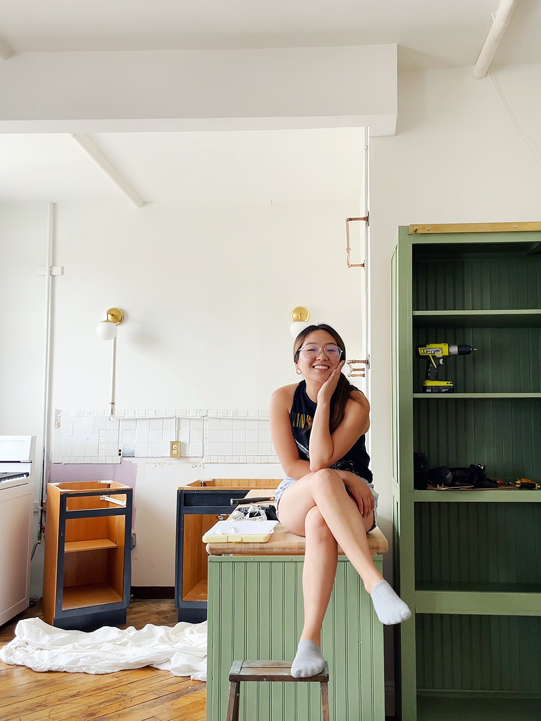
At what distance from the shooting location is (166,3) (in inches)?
98.0

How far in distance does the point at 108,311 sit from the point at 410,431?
2757 mm

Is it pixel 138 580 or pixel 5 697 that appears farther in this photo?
pixel 138 580

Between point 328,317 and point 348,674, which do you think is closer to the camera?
point 348,674

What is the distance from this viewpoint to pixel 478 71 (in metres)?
2.87

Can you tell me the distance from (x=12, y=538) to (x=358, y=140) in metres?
3.23

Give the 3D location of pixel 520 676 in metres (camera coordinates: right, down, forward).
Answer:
(1.08, 1.37, 2.65)

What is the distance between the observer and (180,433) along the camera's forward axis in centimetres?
448

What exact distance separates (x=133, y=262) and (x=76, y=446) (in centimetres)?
145

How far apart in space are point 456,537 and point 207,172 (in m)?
2.79

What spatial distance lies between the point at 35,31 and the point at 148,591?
3558 millimetres

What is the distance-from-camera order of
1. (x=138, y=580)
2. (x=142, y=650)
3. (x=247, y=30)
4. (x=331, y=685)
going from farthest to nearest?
1. (x=138, y=580)
2. (x=142, y=650)
3. (x=247, y=30)
4. (x=331, y=685)

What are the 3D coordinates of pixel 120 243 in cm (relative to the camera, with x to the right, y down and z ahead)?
(-115, -89, 467)

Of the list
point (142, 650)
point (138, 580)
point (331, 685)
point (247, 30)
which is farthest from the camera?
point (138, 580)

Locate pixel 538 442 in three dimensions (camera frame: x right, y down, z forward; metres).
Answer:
(1.20, 0.37, 2.73)

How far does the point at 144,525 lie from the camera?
444 cm

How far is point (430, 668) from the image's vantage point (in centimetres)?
268

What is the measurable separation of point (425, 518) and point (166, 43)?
96.8 inches

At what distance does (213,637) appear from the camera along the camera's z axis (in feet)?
7.37

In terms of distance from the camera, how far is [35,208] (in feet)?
15.4

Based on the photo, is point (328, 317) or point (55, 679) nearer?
point (55, 679)

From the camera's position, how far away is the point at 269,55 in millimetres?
2826

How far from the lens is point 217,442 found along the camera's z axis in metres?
4.45
